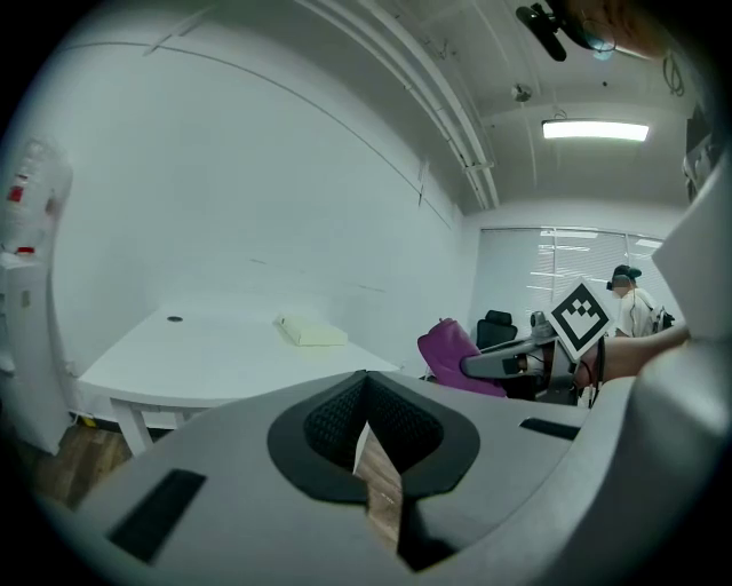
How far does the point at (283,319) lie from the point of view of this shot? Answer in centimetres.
85.7 cm.
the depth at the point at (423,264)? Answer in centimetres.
186.4 cm.
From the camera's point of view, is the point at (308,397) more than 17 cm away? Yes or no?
No.
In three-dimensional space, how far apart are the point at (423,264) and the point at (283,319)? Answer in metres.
1.540 m.
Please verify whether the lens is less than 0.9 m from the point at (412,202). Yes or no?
No.
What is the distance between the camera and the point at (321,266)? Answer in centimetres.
104.3 cm.
